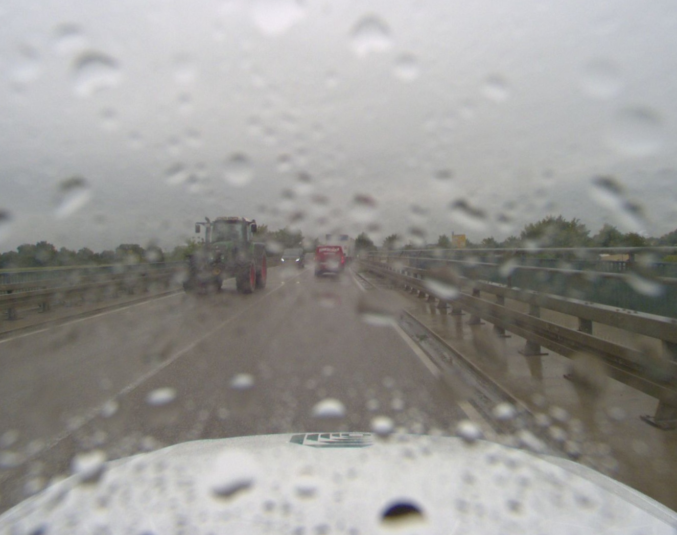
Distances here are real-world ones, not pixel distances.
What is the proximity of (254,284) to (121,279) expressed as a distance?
4.77m

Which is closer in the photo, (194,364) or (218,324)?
(194,364)

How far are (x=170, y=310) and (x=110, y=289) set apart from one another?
3.97 meters

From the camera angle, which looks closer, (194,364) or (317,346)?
(194,364)

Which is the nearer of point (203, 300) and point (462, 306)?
point (462, 306)

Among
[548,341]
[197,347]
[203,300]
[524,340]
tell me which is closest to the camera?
[548,341]

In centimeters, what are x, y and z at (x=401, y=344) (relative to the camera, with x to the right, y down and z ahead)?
(96, 117, 779)

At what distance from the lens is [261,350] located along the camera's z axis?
741cm

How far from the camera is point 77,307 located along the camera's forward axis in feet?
42.8

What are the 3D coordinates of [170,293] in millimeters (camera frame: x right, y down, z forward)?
(-6143, 933, 17935)

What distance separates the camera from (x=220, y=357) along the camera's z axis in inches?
273

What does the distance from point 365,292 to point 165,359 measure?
11071 mm

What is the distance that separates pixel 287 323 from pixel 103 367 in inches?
166

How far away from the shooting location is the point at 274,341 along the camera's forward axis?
26.8ft

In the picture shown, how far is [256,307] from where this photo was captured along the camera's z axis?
12.8m

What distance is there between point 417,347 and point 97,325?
671 cm

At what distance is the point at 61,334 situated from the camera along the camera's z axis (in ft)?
29.9

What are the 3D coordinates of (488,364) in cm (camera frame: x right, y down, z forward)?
(181, 116, 617)

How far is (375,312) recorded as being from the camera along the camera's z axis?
1131 centimetres

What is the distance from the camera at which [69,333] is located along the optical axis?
30.1 feet

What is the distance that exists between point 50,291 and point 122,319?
9.21 feet

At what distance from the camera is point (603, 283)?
9.68 m

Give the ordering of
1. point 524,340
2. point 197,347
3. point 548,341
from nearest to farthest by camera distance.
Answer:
1. point 548,341
2. point 524,340
3. point 197,347
